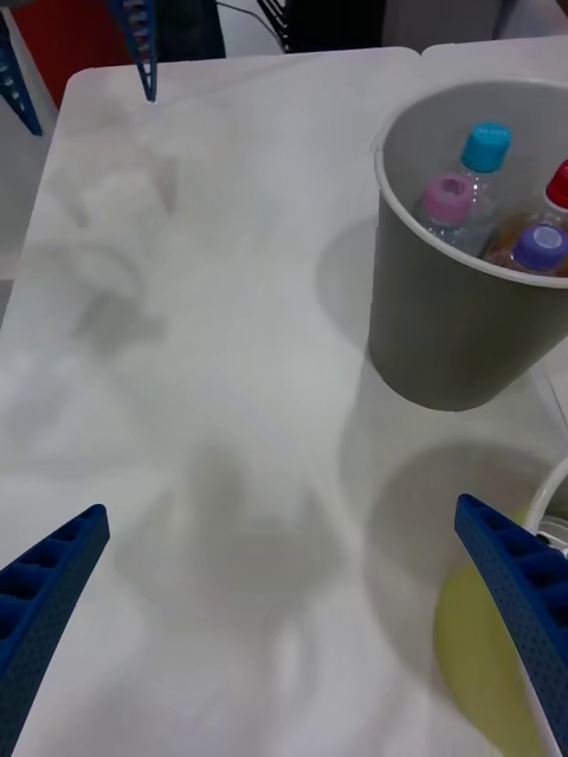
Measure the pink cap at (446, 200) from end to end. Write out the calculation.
Physical size ≈ 3.2 cm
Endpoints: (440, 221), (455, 174)
Size in the image = √((455 − 440)² + (221 − 174)²) = 49 px
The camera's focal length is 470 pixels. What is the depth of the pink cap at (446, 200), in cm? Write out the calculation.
Depth = focal length × physical size / size in the image = 470 × 3.2 / 49 = 30.7 cm
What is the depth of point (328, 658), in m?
0.372
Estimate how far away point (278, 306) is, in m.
0.536
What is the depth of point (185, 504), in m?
0.432
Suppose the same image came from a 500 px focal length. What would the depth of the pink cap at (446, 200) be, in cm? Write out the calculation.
Depth = focal length × physical size / size in the image = 500 × 3.2 / 49 = 32.7 cm
